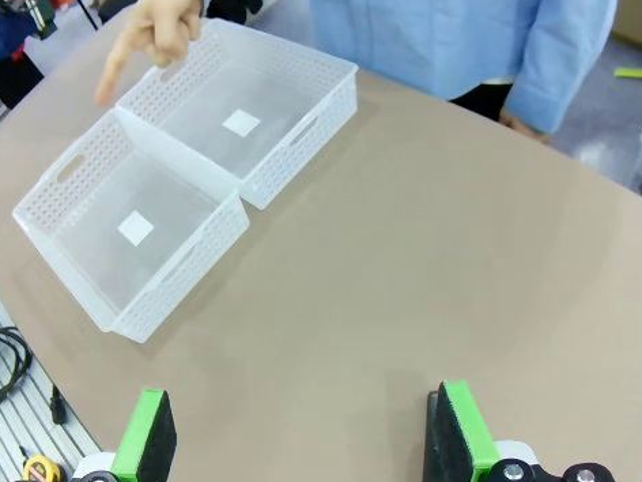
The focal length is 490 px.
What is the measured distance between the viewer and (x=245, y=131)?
669 mm

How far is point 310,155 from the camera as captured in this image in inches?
24.07

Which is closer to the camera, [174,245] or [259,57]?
[174,245]

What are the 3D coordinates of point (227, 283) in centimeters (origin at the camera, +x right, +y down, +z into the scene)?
(-10.6, 4.9, 55.5)

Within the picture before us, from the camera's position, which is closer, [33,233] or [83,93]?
[33,233]

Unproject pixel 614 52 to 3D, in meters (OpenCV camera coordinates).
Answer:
(1.299, -0.835, 1.806)

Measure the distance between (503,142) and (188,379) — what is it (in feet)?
1.503

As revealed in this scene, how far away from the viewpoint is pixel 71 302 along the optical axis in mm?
592

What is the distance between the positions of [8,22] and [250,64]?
379mm

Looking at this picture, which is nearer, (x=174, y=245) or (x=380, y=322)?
(x=380, y=322)

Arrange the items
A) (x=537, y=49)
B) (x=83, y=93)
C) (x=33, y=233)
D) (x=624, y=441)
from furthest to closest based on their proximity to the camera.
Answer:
(x=83, y=93)
(x=33, y=233)
(x=537, y=49)
(x=624, y=441)

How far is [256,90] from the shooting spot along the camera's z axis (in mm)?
710

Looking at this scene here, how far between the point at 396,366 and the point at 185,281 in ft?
0.818

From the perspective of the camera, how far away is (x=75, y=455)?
2.047 ft

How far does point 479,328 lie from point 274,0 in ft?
8.121

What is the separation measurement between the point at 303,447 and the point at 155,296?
220 millimetres

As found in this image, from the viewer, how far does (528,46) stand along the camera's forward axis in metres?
0.545

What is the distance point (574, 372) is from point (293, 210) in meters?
0.360

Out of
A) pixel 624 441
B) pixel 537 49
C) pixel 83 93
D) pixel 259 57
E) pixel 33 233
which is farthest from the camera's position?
pixel 83 93

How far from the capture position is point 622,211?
0.489 metres

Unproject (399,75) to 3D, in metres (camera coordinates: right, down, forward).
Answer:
(0.112, -0.233, 0.668)

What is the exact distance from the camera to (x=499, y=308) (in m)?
0.471

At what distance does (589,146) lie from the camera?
1.611 m
